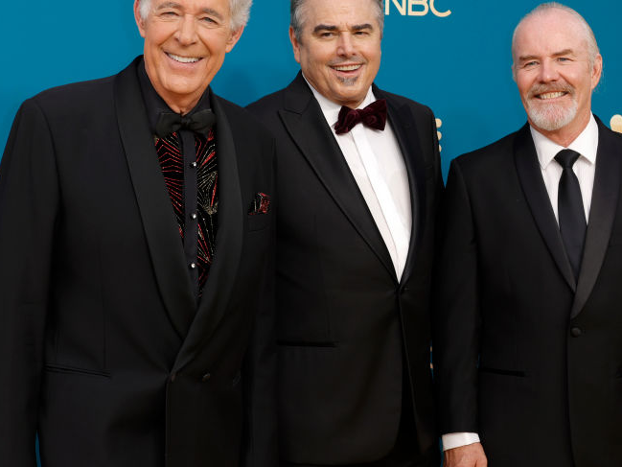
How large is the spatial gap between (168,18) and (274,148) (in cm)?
38

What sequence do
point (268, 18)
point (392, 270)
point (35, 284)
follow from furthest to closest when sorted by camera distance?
point (268, 18) → point (392, 270) → point (35, 284)

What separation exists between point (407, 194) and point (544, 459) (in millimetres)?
700

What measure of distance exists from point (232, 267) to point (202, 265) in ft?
0.20

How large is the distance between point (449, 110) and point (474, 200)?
71cm

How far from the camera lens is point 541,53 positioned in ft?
7.02

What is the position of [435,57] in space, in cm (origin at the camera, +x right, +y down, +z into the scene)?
(38, -54, 272)

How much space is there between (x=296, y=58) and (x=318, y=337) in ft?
2.35

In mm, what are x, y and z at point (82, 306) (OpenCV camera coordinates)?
(-430, 137, 1691)

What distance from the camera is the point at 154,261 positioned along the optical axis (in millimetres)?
1659

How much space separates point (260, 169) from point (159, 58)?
31cm

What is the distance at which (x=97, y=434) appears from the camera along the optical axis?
167 centimetres

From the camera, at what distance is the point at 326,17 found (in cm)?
215

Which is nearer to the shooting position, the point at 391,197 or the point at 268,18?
the point at 391,197

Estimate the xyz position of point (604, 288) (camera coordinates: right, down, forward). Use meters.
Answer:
(0.67, 0.12, 2.00)

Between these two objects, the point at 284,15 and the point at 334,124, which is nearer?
the point at 334,124

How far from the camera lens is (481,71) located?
109 inches

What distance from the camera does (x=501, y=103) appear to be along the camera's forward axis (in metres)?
2.78

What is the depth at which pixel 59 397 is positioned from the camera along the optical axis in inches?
66.2

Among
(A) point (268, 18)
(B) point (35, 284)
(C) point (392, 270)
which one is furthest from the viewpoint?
(A) point (268, 18)

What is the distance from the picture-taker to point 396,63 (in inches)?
106

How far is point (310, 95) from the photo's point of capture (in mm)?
2168
